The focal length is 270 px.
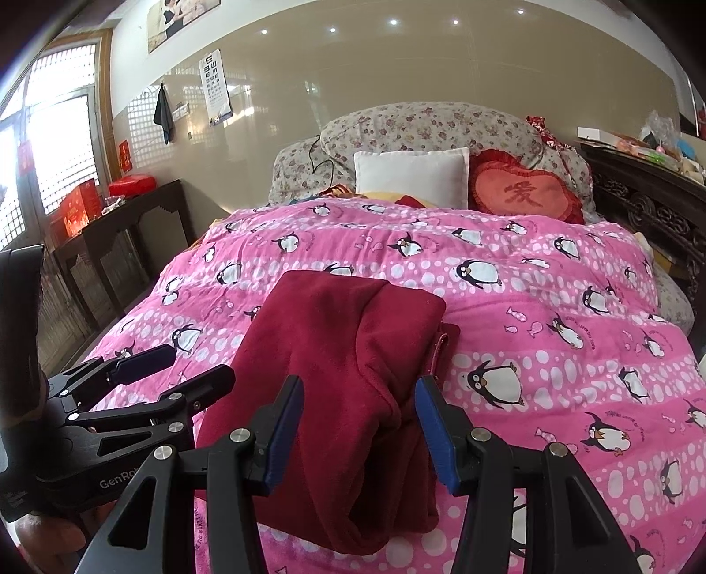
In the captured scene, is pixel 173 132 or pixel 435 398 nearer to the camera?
pixel 435 398

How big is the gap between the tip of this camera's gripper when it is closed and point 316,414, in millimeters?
43

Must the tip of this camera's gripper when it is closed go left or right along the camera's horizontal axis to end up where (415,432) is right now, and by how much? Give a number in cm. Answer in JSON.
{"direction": "right", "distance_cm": 3.6}

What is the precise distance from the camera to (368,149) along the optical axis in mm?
892

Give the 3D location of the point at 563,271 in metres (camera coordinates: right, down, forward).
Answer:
(0.290, -0.058, 0.294)

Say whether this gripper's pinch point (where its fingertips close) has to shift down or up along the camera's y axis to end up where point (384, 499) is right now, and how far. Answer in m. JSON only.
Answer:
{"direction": "down", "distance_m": 0.066}

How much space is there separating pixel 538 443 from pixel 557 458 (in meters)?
0.150

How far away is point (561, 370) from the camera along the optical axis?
20.5cm

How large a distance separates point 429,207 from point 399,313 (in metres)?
0.630

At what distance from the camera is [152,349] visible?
0.541 feet

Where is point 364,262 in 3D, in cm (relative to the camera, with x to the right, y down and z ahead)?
(1.4, -7.1, 37.6)

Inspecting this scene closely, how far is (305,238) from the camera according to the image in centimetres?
41.5

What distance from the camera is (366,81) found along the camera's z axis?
3.007 feet

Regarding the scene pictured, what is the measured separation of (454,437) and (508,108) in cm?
139.2

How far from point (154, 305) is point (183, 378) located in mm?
189

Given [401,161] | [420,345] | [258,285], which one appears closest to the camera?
[420,345]

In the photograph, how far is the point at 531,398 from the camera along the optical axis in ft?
0.649

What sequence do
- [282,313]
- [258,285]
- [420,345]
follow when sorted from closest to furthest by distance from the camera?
[420,345]
[282,313]
[258,285]

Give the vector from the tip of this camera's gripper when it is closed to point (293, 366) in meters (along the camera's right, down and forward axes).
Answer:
(-0.048, 0.004, 0.073)

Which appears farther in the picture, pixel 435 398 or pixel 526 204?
pixel 526 204

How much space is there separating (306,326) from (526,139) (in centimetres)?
107.7

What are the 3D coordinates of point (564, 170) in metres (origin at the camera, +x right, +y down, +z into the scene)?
(0.798, -0.543, 0.697)

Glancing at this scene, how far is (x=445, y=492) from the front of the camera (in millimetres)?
154

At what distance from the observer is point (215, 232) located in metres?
0.648

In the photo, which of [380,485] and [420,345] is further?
[420,345]

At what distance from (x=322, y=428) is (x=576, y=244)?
493 mm

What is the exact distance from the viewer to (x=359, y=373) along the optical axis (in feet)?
0.554
